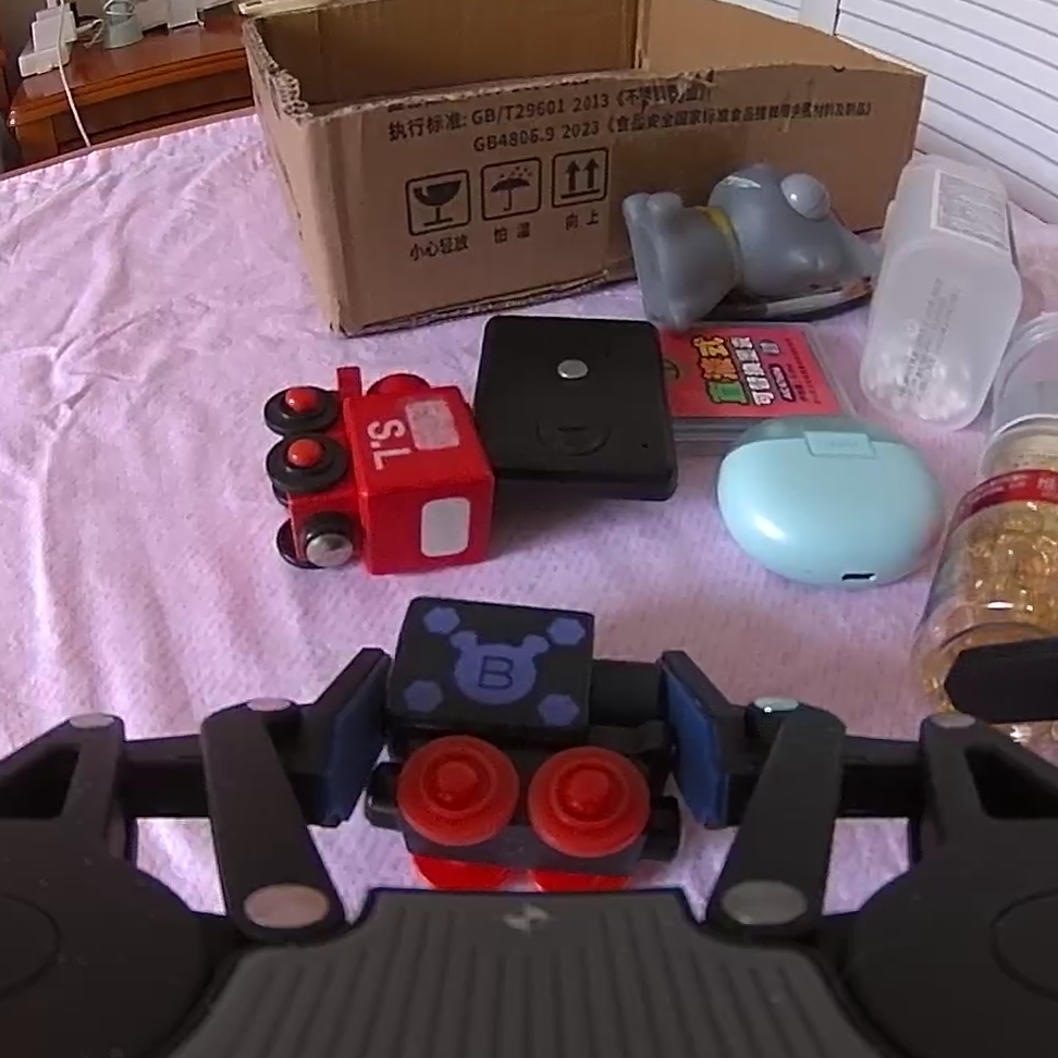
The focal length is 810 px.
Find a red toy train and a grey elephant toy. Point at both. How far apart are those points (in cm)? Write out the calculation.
Red toy train: at (380, 474), depth ≈ 17.3 cm
Grey elephant toy: at (766, 237), depth ≈ 23.3 cm
Gap across the image ≈ 12.7 cm
Depth gap = 23.3 - 17.3 = 6.0 cm
Straight-line distance = √(gap across the image² + depth gap²) = √(12.7² + 6.0²) = 14.0 cm
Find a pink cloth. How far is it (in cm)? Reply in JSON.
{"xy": [47, 532], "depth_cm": 19.4}
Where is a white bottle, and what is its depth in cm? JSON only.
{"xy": [948, 292], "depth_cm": 20.3}
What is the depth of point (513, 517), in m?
0.202
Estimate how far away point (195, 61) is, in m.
0.803
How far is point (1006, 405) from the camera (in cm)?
18.8
